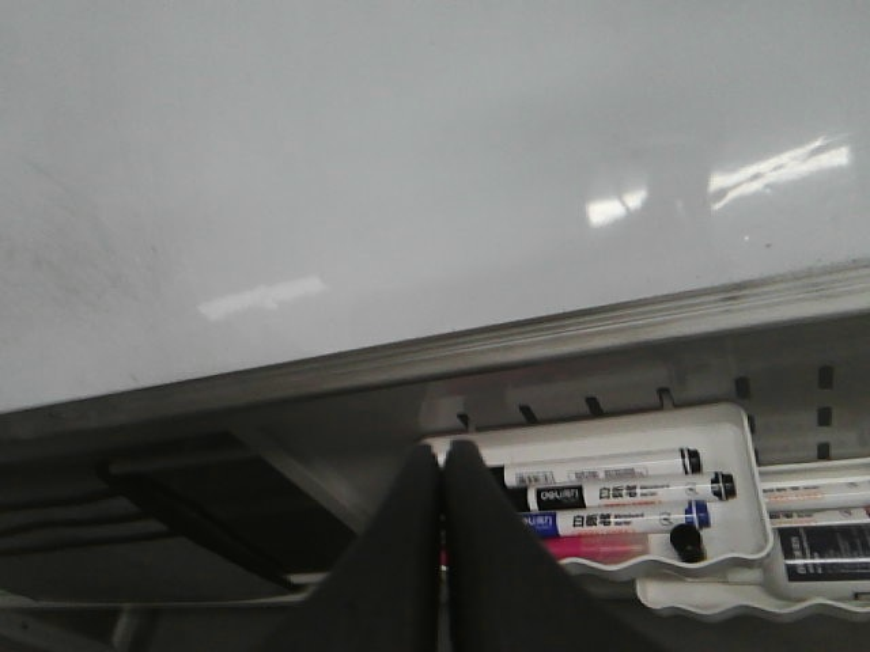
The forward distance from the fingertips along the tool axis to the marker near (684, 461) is 22.5 cm.
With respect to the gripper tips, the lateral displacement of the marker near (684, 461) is 14.1 cm right.
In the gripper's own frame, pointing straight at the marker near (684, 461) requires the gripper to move down.
